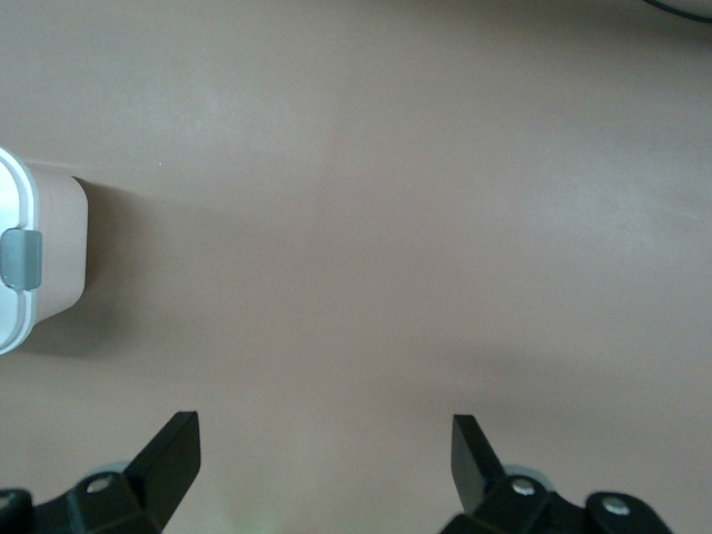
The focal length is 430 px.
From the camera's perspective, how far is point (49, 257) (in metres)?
0.500

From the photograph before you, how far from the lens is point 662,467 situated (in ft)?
2.107

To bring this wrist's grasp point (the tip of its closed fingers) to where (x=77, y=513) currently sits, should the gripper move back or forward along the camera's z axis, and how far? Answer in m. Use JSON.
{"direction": "back", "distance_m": 0.062}

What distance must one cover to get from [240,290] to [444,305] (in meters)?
0.290

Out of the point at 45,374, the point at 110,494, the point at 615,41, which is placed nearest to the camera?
the point at 110,494

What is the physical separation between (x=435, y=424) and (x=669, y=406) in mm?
346

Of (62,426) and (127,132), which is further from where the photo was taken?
(62,426)

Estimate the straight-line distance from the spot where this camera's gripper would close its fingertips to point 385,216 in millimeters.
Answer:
454

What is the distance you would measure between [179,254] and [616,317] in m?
0.629

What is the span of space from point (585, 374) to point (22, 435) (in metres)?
0.847

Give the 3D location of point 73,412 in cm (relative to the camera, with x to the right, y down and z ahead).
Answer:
(-42.9, 21.6, 64.2)

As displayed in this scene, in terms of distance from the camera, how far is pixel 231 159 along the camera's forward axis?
58.7 centimetres

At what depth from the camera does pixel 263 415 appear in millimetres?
638

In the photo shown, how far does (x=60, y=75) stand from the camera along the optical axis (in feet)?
1.883

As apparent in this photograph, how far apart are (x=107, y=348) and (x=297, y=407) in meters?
0.292

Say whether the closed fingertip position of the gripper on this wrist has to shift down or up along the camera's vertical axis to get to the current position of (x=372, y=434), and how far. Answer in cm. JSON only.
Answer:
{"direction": "down", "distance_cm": 18.7}

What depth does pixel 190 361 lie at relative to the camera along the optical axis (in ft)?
2.061

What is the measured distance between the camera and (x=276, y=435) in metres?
0.642

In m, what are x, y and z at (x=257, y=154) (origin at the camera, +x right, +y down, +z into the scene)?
(-0.138, -0.156, 0.586)

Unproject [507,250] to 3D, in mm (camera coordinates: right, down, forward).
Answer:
(208, -25, 601)

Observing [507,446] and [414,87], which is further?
[507,446]

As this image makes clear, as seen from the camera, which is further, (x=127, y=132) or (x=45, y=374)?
(x=45, y=374)

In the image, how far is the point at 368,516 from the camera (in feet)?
2.163

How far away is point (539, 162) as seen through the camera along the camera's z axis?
0.584 metres

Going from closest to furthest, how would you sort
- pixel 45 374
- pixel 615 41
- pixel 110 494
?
pixel 110 494, pixel 615 41, pixel 45 374

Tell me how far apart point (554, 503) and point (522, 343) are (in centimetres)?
55.2

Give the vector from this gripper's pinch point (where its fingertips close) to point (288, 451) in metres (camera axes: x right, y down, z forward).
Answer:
(-0.095, 0.215, 0.482)
